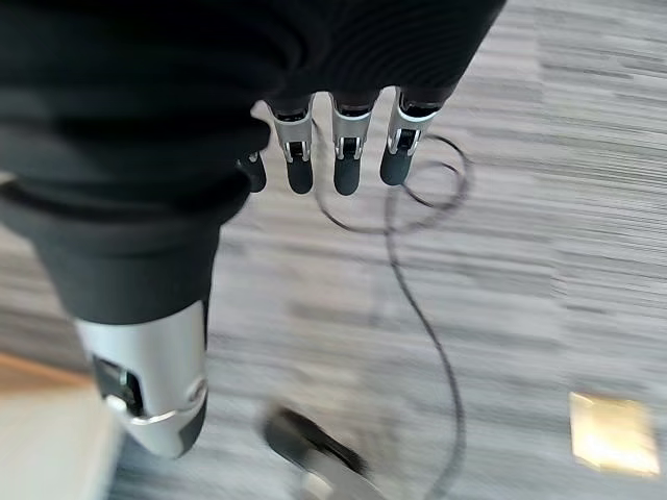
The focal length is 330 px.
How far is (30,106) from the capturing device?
3.9cm

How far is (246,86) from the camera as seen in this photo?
0.177ft

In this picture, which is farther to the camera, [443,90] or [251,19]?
[443,90]

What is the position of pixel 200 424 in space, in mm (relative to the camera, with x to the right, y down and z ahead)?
(-28, 38, 78)

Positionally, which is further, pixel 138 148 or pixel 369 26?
pixel 369 26

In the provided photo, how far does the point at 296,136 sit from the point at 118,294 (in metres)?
0.120

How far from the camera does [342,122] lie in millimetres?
158

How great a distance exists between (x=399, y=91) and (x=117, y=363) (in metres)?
0.122

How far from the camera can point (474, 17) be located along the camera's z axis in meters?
0.068

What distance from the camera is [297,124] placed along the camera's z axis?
14.0cm

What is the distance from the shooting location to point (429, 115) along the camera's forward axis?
5.36 inches

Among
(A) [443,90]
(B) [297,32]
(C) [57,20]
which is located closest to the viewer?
(C) [57,20]

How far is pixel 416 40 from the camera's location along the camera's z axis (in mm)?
72

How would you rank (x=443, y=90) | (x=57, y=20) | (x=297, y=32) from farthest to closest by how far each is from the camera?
1. (x=443, y=90)
2. (x=297, y=32)
3. (x=57, y=20)

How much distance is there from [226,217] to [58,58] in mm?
31

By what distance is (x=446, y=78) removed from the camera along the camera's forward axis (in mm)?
90

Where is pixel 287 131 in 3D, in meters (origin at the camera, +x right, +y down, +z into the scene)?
(-0.013, -0.059, 0.143)

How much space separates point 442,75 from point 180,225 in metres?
0.079

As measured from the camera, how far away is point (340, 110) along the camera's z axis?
15.0 cm

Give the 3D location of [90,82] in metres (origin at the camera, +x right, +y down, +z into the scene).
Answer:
(-0.027, -0.022, 0.039)

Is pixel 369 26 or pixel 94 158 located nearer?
pixel 94 158
